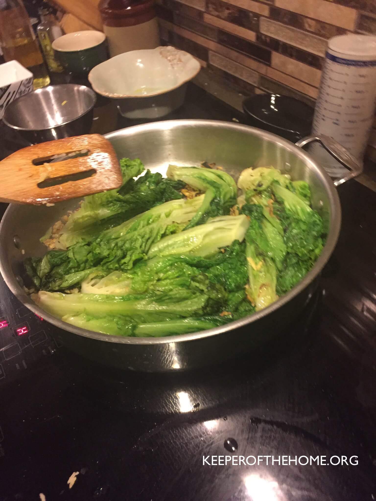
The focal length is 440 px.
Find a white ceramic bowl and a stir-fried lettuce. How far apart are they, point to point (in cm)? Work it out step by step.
White ceramic bowl: at (145, 80), depth ≈ 64.5 cm
Stir-fried lettuce: at (179, 251), depth ≈ 44.3 cm
Difference across the image ≈ 25.3 cm
Depth difference = 64.5 − 44.3 = 20.2 cm
Total distance = √(difference across the image² + depth difference²) = √(25.3² + 20.2²) = 32.4 cm
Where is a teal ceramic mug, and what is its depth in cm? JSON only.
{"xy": [80, 50], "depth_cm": 67.1}
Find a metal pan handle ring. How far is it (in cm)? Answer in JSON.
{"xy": [336, 154], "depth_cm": 43.6}
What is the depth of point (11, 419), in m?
0.38
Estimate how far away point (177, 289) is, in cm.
40.3
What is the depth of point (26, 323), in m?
0.44
